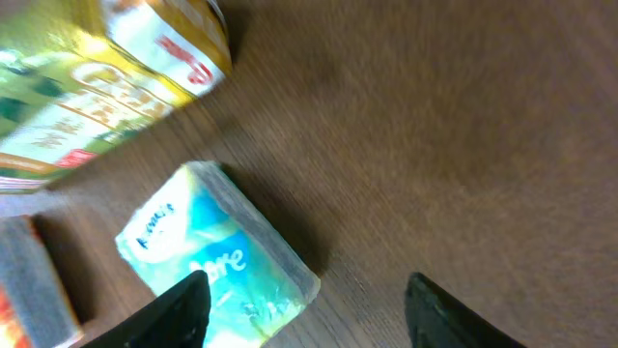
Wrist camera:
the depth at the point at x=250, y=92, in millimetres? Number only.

145

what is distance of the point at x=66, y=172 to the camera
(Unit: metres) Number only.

0.158

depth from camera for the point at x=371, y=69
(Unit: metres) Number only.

0.135

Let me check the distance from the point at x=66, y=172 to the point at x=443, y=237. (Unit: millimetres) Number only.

184

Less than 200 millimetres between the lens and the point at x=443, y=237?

Yes

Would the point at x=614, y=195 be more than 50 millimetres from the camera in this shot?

Yes

